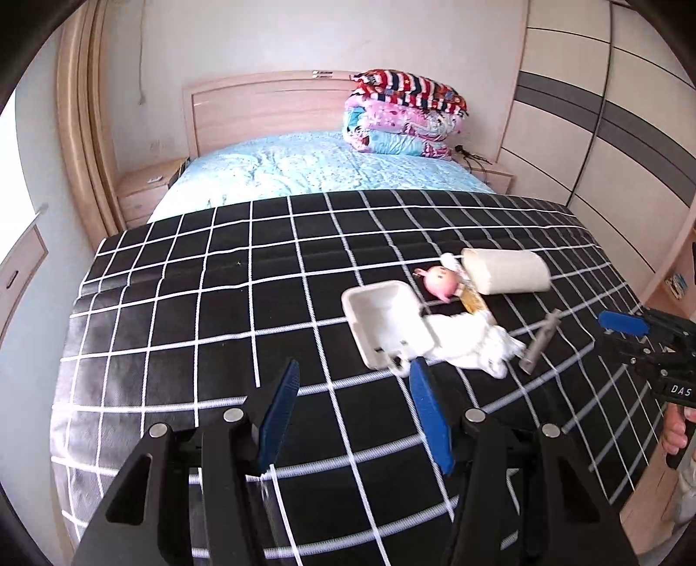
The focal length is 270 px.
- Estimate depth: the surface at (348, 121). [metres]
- 1.376 m.
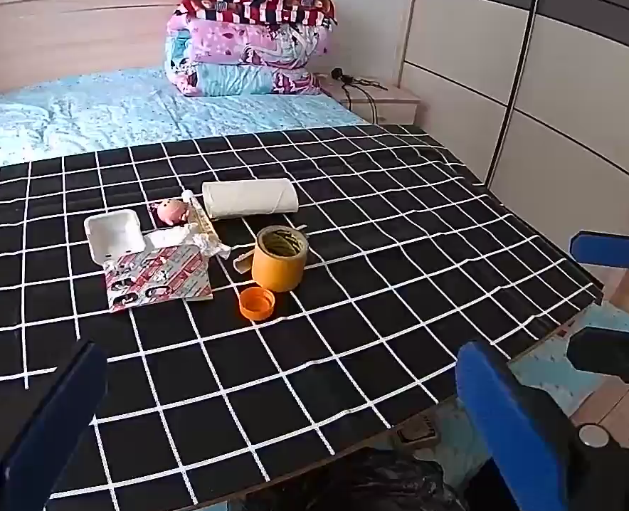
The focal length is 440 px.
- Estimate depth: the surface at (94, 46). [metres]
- 1.626 m.
